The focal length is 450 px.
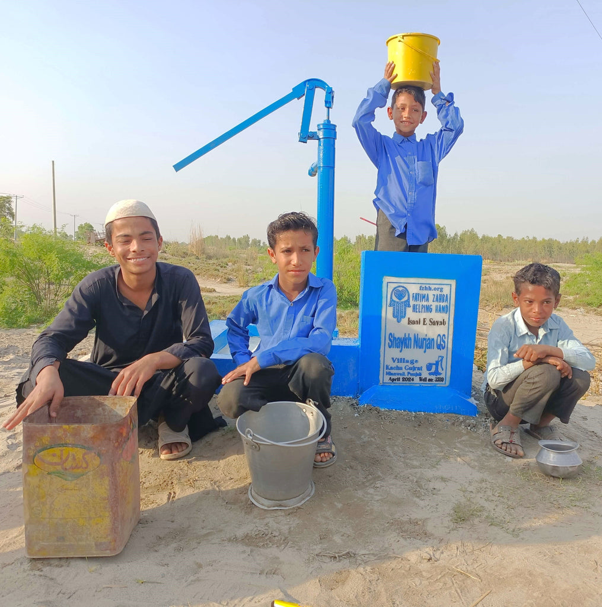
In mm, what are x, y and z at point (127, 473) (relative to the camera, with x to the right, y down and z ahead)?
(-691, 680, 1807)

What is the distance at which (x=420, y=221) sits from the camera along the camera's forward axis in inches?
132

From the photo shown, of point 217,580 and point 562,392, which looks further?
point 562,392

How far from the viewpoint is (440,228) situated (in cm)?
2398

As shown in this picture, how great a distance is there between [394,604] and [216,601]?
59 cm

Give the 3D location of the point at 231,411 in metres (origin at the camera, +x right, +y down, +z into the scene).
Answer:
(-0.35, 0.54, 2.28)

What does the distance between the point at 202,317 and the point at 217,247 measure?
2913 centimetres

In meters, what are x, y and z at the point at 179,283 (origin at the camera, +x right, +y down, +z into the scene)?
(-0.70, -0.12, 2.62)

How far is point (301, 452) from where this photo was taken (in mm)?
1989

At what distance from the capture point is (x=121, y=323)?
2.56m

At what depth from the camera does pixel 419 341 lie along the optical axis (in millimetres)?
3215

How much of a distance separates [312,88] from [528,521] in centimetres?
356

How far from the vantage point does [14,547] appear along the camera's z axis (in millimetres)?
1794

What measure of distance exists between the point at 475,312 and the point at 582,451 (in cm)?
106

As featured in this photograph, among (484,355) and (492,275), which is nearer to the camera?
(484,355)

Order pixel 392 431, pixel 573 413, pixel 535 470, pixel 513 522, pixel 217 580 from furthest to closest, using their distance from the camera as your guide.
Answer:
pixel 573 413
pixel 392 431
pixel 535 470
pixel 513 522
pixel 217 580

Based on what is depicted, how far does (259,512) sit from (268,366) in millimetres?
687

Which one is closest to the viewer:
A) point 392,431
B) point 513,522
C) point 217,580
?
point 217,580

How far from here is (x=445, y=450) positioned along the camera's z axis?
269cm

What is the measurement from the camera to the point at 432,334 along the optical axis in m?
3.21

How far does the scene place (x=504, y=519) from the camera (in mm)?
1990

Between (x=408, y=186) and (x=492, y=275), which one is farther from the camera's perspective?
(x=492, y=275)

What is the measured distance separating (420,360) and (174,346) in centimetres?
174
